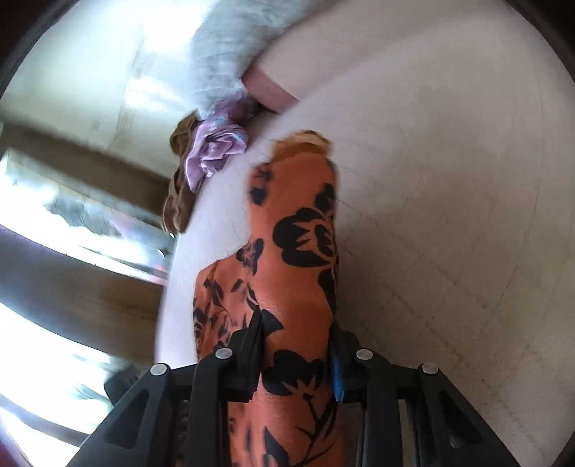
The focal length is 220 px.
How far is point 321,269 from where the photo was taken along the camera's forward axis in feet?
0.332

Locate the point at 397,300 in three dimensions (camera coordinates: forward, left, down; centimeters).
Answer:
(13.1, -6.9, 3.2)

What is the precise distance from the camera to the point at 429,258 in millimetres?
124

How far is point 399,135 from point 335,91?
199 mm

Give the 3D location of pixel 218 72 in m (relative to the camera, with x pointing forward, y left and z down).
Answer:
(0.343, 0.156, -0.384)

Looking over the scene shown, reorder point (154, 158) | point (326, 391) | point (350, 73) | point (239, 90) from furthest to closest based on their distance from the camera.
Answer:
point (154, 158)
point (239, 90)
point (350, 73)
point (326, 391)

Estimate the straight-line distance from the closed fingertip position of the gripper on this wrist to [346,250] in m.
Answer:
0.075

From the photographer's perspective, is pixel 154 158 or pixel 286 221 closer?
pixel 286 221

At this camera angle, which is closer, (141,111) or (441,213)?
(441,213)

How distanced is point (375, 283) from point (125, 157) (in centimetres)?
138.4

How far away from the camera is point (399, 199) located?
0.154 meters

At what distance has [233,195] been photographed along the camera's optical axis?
429 mm

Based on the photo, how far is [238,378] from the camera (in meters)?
0.068

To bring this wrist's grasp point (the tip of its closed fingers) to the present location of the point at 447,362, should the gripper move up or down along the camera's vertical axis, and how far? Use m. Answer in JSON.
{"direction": "down", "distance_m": 0.028}

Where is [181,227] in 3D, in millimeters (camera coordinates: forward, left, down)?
(657, 358, -78)

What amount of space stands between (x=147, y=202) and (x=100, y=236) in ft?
1.081

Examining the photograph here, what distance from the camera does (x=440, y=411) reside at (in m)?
0.043

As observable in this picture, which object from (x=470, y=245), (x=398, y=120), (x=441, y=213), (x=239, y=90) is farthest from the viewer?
(x=239, y=90)

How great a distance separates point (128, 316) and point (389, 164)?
1186mm

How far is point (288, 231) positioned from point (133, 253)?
45.68 inches

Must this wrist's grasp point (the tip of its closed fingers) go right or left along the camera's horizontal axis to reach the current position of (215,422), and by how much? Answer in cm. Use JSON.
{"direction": "left", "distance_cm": 2.2}

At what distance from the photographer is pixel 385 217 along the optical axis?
6.26 inches

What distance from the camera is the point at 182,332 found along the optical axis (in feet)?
1.317

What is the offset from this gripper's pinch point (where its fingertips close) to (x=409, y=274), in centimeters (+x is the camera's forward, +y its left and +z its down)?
(0.1, -7.6, -2.1)

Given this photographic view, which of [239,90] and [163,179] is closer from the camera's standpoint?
[239,90]

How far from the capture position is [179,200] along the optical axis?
0.643m

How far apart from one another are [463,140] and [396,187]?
7.4 cm
